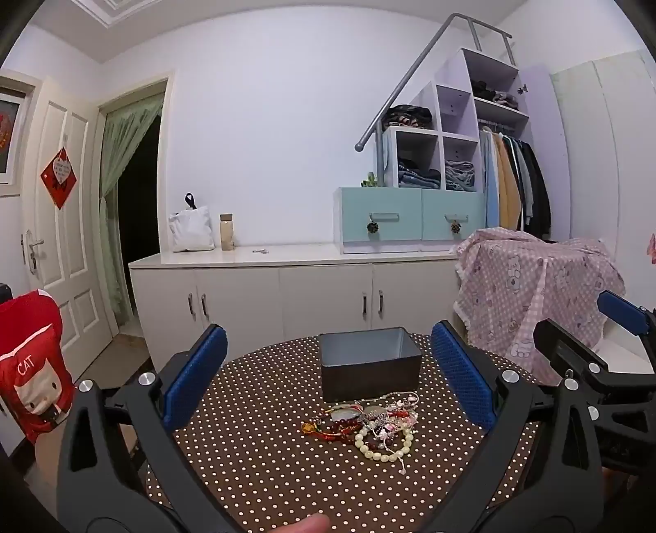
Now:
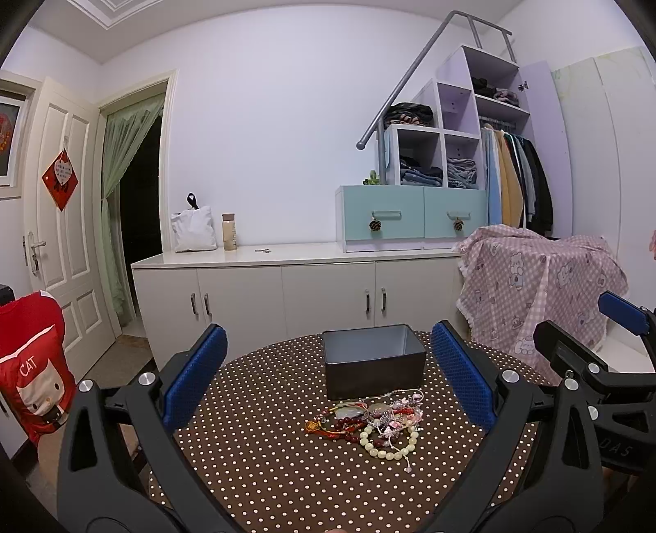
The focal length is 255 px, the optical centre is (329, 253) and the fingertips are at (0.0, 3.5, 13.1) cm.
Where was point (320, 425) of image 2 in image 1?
[316, 426]
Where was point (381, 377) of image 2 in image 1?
[377, 379]
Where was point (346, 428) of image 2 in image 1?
[342, 430]
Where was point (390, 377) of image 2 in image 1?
[386, 380]
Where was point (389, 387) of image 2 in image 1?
[385, 389]
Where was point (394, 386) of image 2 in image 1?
[390, 388]
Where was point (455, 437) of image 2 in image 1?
[451, 439]
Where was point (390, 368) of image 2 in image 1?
[386, 371]
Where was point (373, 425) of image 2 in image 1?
[368, 427]
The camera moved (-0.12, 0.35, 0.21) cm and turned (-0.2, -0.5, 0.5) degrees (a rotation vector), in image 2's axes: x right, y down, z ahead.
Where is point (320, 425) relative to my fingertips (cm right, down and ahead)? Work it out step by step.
Match in image 1: (316, 426)
Lens distortion: too large to triangulate
Depth by eye ≈ 25.0 cm
Right of the camera ≈ -1.0 cm
Down from the camera ≈ 20.3 cm
From the fingertips = (right, down, depth) − fingertips = (-1.0, 20.3, 25.0) − (0.0, 3.5, 13.1) = (-1.0, 16.8, 11.9) cm
Is that point where the fingertips would close? no
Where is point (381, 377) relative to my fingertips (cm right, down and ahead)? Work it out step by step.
Match in image 1: (377, 379)
Lens distortion: too large to triangulate
Depth by eye ≈ 31.0 cm
Right of the camera ≈ 7.1 cm
Down from the camera ≈ 16.8 cm
From the fingertips = (right, down, depth) − fingertips = (7.1, 16.8, 31.0) − (0.0, 3.5, 13.1) = (7.1, 13.3, 17.9) cm
Is that point where the fingertips would close? no
